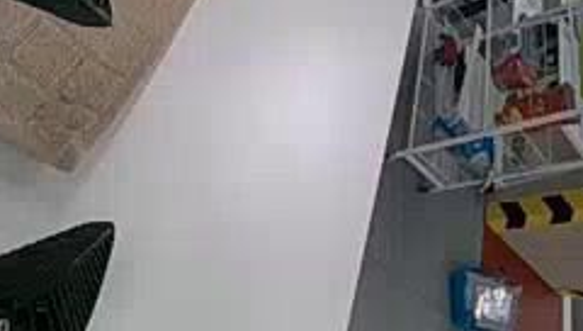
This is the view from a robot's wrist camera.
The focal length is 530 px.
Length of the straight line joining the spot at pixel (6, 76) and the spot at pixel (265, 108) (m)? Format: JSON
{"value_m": 0.17}
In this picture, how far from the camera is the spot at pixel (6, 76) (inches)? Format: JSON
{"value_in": 10}
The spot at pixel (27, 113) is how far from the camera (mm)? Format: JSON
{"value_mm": 250}
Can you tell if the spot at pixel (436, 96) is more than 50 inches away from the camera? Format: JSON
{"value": true}
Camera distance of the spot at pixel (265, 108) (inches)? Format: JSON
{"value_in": 15}
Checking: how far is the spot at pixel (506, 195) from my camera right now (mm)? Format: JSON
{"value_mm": 2269}
